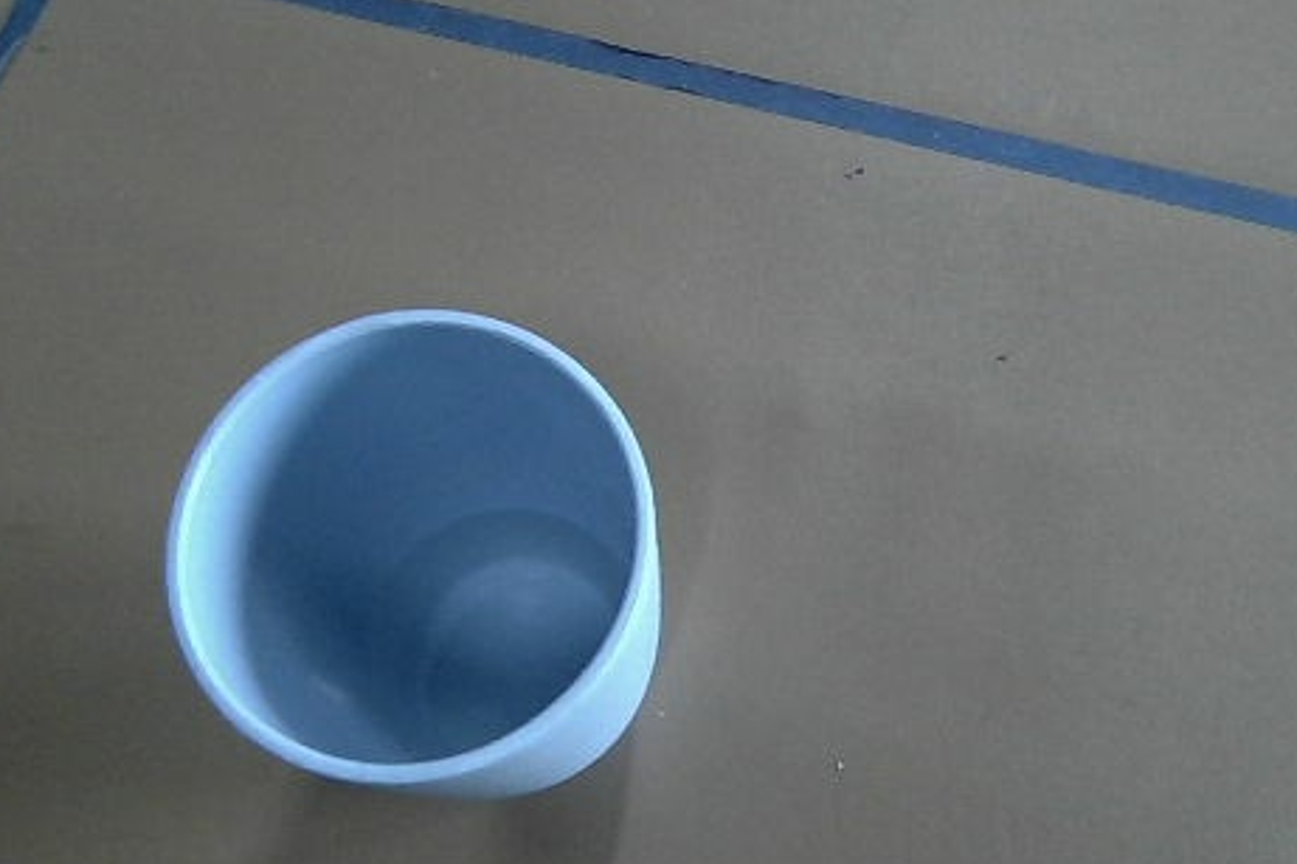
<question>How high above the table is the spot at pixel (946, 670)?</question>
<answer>0.0 cm</answer>
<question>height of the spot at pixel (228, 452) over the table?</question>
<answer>9.8 cm</answer>
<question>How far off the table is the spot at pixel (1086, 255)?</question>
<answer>0.0 cm</answer>
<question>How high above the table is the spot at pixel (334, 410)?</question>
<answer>8.3 cm</answer>
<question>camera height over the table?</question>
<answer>30.3 cm</answer>
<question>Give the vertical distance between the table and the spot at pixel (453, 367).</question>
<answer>8.9 cm</answer>
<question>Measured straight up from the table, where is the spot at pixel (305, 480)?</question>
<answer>7.2 cm</answer>
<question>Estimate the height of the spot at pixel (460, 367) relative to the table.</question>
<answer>8.9 cm</answer>
